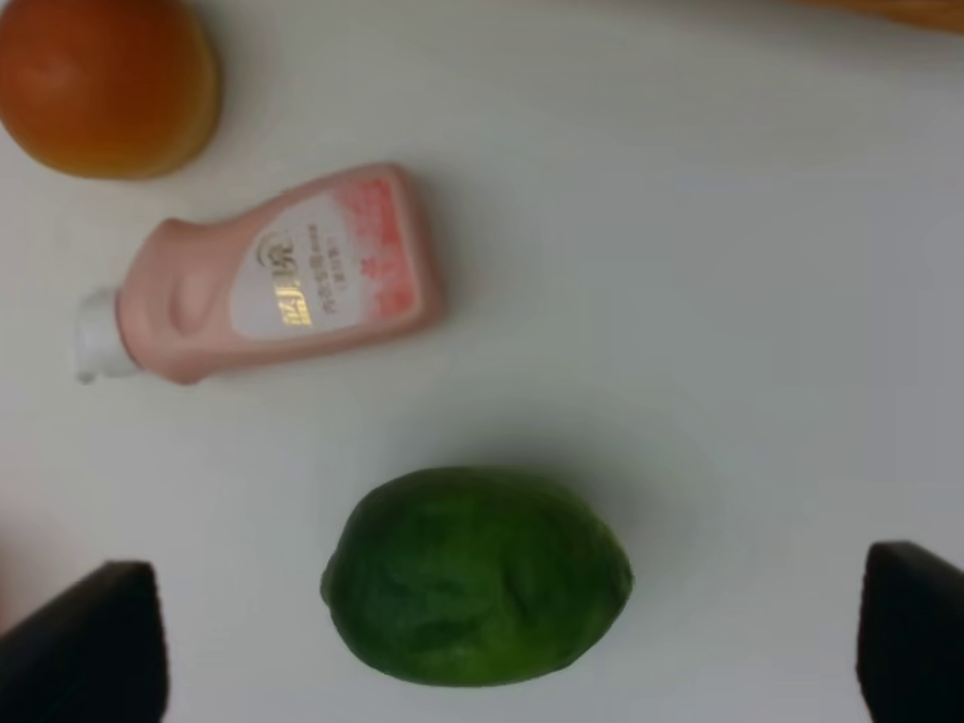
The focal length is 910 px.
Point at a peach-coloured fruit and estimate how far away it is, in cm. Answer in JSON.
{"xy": [107, 76], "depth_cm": 26.8}
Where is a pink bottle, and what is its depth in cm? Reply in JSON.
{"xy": [279, 279], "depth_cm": 27.8}
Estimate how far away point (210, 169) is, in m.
0.311
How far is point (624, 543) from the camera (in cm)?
29.7
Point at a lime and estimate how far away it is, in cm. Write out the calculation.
Position in the image: (475, 574)
Edges: (323, 576), (633, 576)
Apparent size = 633 - 323 = 310 px
True size: about 8.8 cm
Depth = focal length * true size / apparent size = 910 * 8.8 / 310 = 25.8 cm
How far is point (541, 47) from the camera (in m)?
0.306
